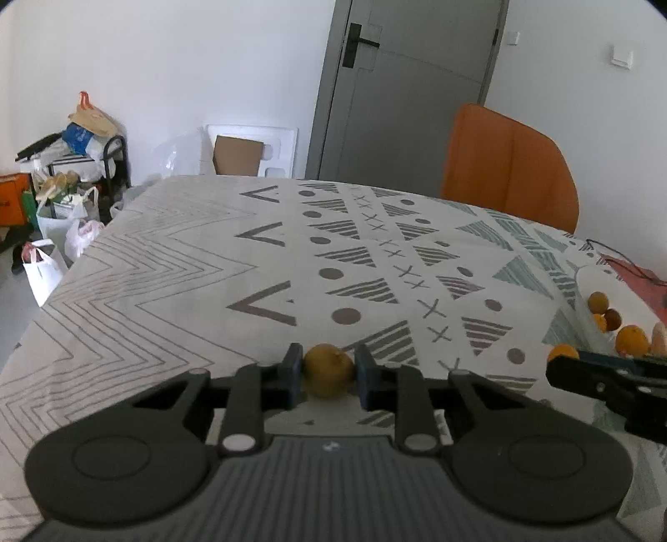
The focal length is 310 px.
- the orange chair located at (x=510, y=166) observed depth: 66.0 centimetres
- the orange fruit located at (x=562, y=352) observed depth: 13.9 centimetres
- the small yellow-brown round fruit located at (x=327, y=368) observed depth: 13.4 centimetres
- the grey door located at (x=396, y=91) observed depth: 132.7 centimetres
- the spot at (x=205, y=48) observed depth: 108.0 centimetres
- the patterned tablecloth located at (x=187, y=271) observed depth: 21.1 centimetres
